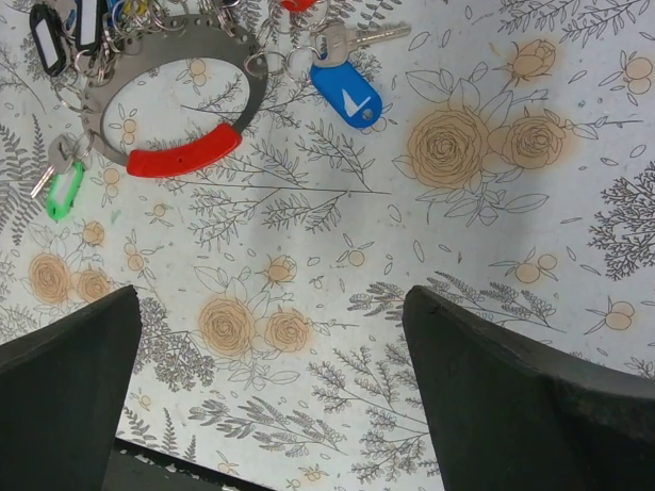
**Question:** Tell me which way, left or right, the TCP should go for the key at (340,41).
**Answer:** Right

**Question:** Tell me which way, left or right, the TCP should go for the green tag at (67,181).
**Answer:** Left

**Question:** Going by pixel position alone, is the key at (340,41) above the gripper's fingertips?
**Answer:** Yes

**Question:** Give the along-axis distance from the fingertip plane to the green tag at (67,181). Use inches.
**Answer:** 6.2 inches

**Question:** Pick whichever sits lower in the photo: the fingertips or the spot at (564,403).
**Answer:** The spot at (564,403)

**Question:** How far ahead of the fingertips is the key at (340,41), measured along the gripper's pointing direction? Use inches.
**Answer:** 6.4 inches

